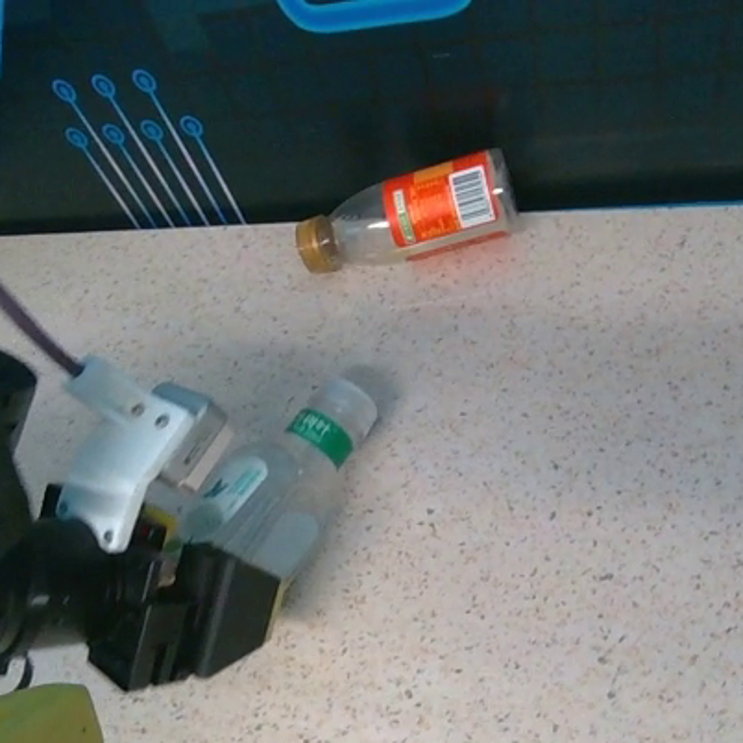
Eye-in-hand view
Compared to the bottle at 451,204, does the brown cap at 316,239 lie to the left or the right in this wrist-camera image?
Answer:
left
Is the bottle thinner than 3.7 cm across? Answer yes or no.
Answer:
no
